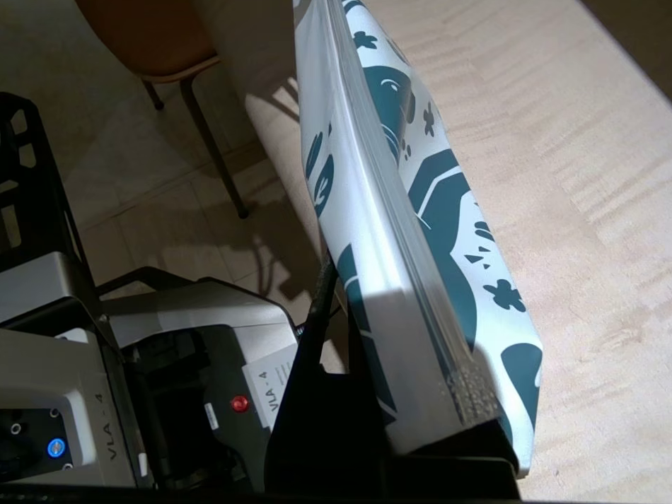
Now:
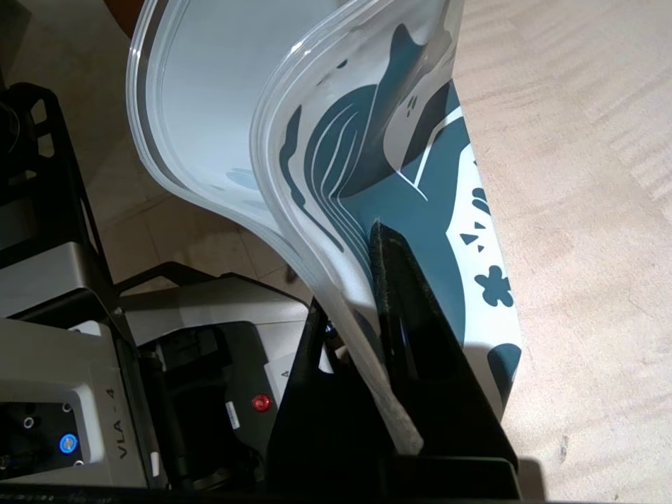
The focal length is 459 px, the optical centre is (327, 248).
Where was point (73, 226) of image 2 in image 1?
[57, 236]
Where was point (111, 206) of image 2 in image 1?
[83, 209]
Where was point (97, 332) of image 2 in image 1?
[84, 339]
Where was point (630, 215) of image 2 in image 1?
[571, 236]
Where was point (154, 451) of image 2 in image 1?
[141, 452]
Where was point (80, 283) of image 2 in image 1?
[66, 291]
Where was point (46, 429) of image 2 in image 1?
[33, 434]
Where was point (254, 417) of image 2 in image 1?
[232, 417]
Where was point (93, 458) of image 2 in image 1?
[85, 460]
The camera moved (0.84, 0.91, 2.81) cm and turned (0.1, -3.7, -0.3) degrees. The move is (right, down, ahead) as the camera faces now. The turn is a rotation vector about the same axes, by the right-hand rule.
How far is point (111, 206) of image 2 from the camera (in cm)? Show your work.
In image 1: (83, 209)
Lens distortion: small
With the camera's turn undone = (83, 209) rotated by (-0.1, 3.7, 0.3) degrees = (120, 210)
Parallax in x = 120 - 111 = 9 px, too small to triangulate
Depth by eye: about 116.6 cm
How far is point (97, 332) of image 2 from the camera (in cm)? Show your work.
In image 1: (84, 339)
Lens distortion: small
With the camera's turn undone = (84, 339) rotated by (-0.1, 3.7, 0.3) degrees = (120, 336)
Parallax in x = 120 - 97 = 23 px
Pixels from centre = 120 - 327 = -207 px
Depth = (focal length * move right - pixels from centre * move ahead) / parallax = (459 * 0.84 - (-207) * 2.81) / 23 = (385.56 - (-581.67)) / 23 = 967.23 / 23 = 42.1 cm
